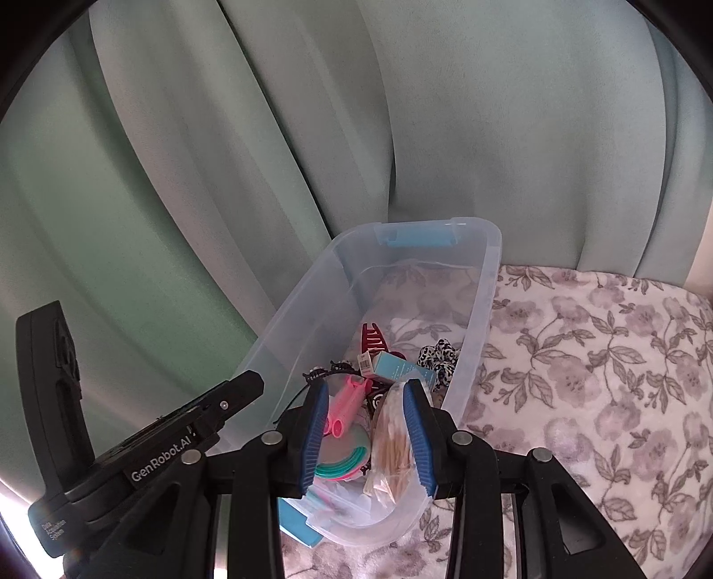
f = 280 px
Q1. Please identify which of the point at (415, 311) and the point at (490, 165) is nearest the camera.
A1. The point at (490, 165)

Q2. Estimate how far from the lens the point at (174, 379) is. Report lengths in cm.
A2. 32.9 centimetres

Q3. Depth estimate for the point at (338, 420), please. Report lengths in cm.
A3. 23.3 centimetres

Q4. Which is closer to the camera if you compare the point at (326, 306) and the point at (268, 390)?
A4. The point at (268, 390)

Q5. What is the distance between the point at (338, 420) and the point at (268, 390), measured point to point (cm)?
A5. 9.0 centimetres

Q6. Based on this photo, what's the distance between the point at (553, 132) and the point at (174, 379) (cm)?
A6. 58.6 centimetres

Q7. Tell me if the point at (553, 132) is nearer to the camera than 10 centimetres. Write 1 for yes and 0 for no.
A7. 0

